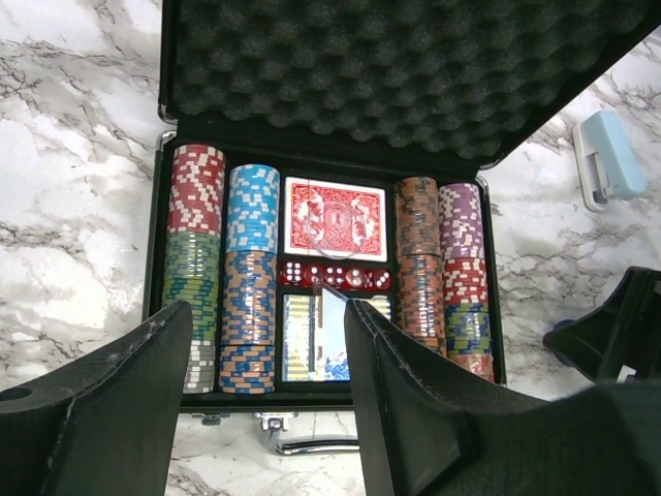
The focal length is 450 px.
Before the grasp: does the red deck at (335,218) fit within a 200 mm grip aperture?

yep

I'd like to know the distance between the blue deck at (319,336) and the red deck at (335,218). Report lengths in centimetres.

Around 9.9 cm.

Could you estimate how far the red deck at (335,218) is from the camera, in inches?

It's roughly 14.7 in from the lens.

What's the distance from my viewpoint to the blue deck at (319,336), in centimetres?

34.0 cm or so.

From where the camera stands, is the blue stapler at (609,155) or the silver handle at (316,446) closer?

The closer one is the silver handle.

